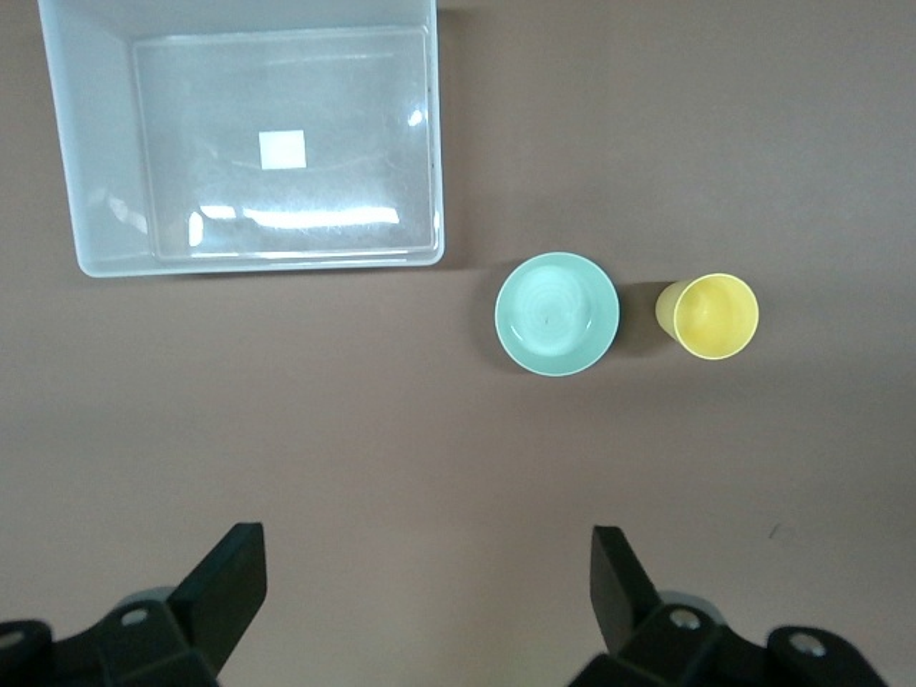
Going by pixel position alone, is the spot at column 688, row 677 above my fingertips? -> no
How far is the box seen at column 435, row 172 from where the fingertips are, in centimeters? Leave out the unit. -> 38
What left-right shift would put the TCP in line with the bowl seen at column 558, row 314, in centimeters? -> 11 right
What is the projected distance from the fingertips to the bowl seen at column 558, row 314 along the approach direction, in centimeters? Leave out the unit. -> 42
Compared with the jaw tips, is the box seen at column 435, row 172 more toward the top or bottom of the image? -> top
